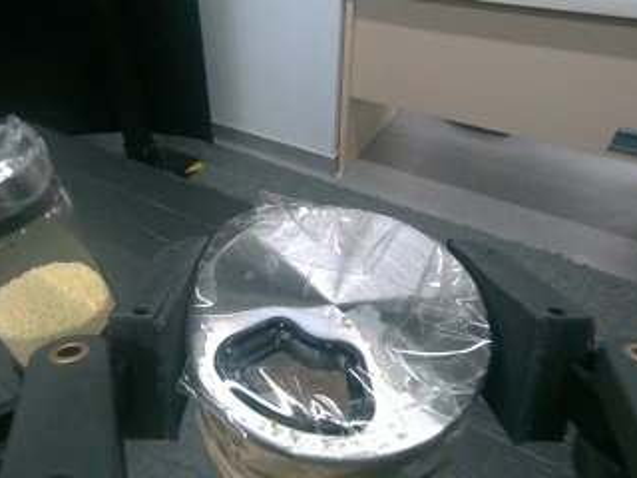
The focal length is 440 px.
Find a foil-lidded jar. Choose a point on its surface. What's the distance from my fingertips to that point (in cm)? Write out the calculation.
Where the fingertips would meet: pixel (322, 265), depth ≈ 11.2 cm
Foil-lidded jar: pixel (335, 329), depth ≈ 7.8 cm
Ahead = object depth - fingertip depth = 7.8 - 11.2 = -3.4 cm
Right of the fingertips ≈ 0.0 cm
Down from the fingertips ≈ 1.0 cm
Straight-line distance = √(ahead² + right² + down²) = √((-3.4)² + 0.0² + 1.0²) = 3.5 cm
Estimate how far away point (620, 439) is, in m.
0.057
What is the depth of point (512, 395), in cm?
8.0
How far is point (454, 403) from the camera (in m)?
0.070
